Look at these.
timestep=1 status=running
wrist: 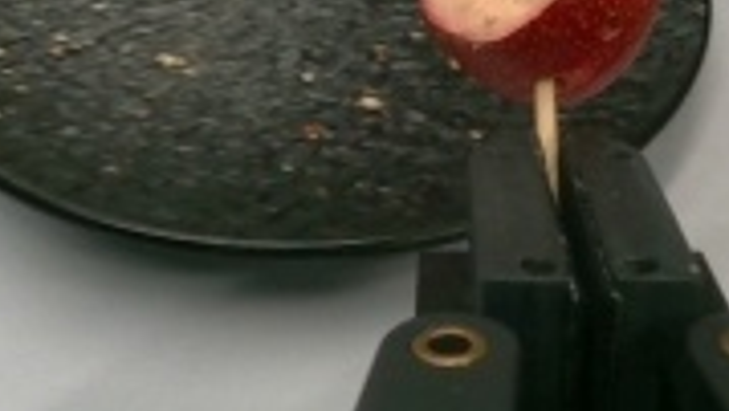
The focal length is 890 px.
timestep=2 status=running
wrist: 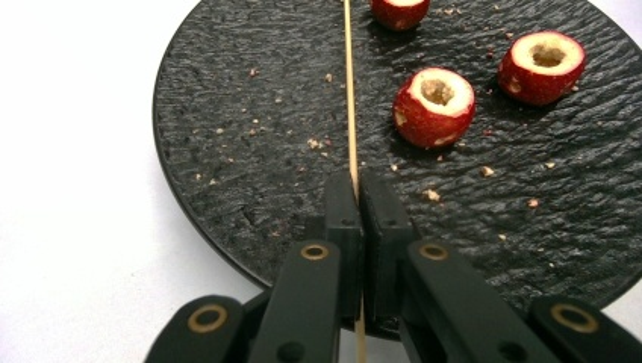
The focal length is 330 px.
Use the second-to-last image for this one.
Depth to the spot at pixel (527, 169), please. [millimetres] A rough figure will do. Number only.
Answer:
99
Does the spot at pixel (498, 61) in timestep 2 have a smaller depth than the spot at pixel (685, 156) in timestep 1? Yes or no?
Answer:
yes
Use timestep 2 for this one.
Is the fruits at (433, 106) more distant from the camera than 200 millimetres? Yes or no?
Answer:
no
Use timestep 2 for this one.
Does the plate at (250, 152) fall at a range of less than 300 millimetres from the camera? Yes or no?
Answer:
yes
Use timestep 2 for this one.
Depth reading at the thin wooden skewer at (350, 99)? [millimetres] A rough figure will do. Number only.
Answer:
139
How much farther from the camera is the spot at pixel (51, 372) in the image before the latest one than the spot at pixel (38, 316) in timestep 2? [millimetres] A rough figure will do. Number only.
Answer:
64
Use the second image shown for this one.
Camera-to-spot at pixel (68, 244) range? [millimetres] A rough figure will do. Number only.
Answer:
124
